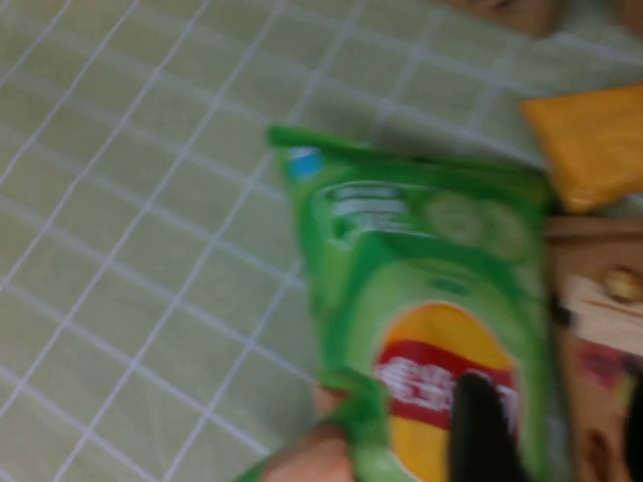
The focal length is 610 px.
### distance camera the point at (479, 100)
333 millimeters.

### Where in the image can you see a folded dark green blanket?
No folded dark green blanket in this image.

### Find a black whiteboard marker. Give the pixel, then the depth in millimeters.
No black whiteboard marker visible.

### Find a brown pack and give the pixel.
(603, 302)

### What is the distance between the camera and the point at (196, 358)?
307 millimeters.

